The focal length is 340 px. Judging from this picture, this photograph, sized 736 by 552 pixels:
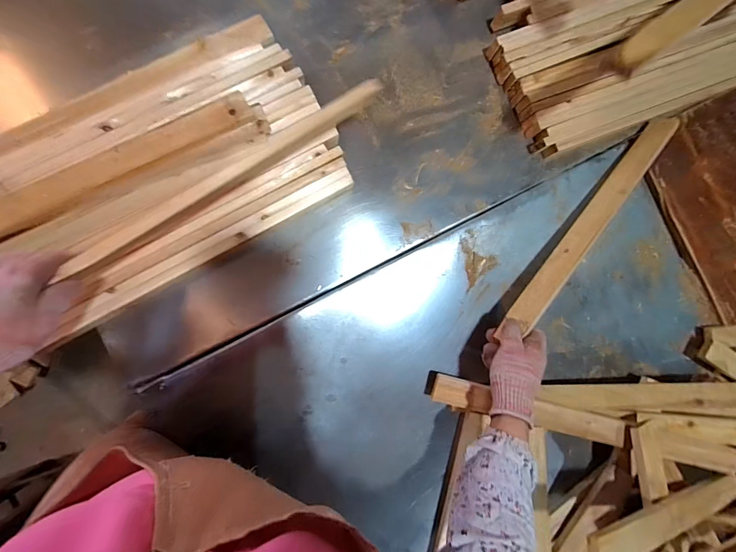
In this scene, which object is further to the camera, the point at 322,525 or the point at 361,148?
the point at 361,148

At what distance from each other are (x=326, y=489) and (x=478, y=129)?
0.643 metres

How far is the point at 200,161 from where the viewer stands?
48.5 centimetres

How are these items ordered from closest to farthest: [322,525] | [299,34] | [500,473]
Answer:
[322,525] < [500,473] < [299,34]

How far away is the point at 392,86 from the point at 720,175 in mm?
635

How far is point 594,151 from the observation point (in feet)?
1.968

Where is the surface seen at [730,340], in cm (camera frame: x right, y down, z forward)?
(65.0, 11.6, 60.8)

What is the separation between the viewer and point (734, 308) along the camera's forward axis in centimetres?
63.2

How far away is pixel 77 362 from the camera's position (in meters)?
1.127

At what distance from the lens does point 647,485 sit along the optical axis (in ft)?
1.625

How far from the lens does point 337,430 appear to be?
0.540m

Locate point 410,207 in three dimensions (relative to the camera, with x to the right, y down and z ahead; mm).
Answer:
(72, -115, 565)

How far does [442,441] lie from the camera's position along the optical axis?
56.8cm

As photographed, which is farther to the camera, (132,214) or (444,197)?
(444,197)

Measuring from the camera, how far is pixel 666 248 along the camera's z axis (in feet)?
2.058

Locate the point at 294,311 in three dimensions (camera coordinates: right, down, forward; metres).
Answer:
(-0.117, 0.057, 0.539)

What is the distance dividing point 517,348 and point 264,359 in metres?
0.377

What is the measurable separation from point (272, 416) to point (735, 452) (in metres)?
0.737

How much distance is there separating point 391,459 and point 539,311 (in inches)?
13.11

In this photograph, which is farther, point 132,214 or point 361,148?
point 361,148

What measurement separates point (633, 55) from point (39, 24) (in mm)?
812

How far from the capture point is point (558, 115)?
558 mm

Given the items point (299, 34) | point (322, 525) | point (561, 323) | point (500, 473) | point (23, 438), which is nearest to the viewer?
point (322, 525)
